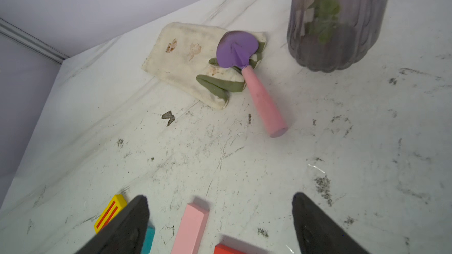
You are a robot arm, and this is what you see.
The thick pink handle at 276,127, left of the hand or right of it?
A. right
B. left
A. right
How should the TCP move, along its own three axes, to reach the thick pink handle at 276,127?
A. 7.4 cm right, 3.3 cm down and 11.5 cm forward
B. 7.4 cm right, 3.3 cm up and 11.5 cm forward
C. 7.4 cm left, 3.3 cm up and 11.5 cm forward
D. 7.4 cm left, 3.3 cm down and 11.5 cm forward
A. 7.4 cm right, 3.3 cm down and 11.5 cm forward
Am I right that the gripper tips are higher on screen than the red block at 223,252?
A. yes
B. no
A. yes
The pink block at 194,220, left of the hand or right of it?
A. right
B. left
B. left
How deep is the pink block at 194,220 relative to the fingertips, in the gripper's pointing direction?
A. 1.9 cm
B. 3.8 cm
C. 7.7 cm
C. 7.7 cm
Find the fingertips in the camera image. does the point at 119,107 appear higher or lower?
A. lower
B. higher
B. higher
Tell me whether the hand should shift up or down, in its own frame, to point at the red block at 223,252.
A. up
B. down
B. down
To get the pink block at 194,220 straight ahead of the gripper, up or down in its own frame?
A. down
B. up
A. down
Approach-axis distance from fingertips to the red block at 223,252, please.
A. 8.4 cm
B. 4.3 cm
B. 4.3 cm
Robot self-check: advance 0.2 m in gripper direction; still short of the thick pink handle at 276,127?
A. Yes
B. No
B. No
